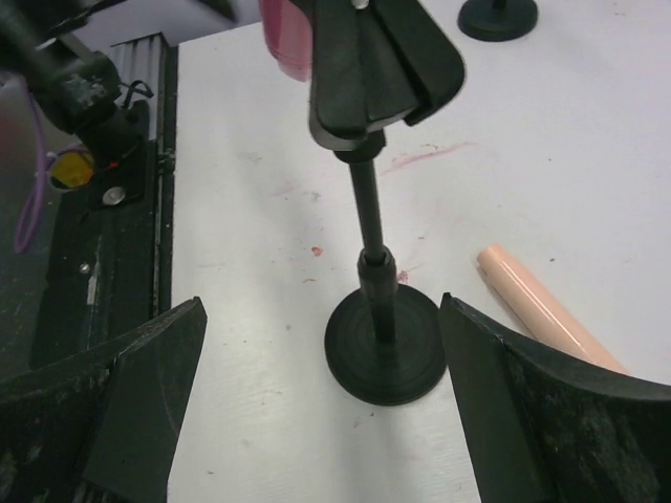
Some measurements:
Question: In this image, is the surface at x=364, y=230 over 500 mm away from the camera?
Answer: no

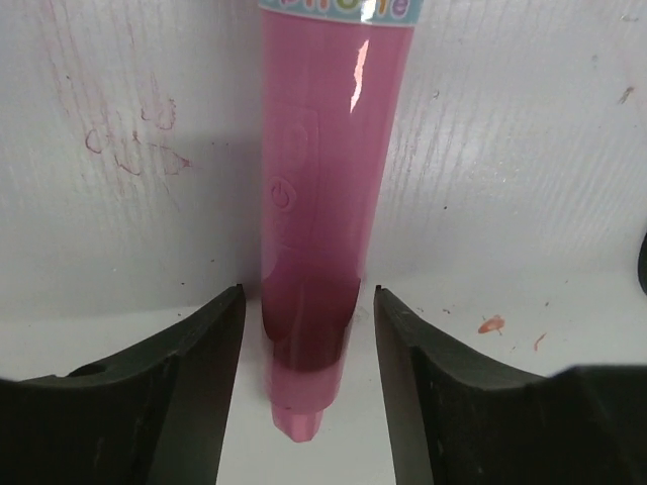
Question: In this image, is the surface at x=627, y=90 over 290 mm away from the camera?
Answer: no

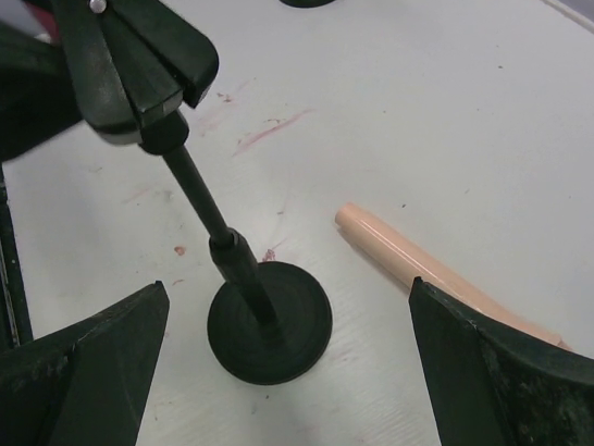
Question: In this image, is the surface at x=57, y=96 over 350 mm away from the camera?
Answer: no

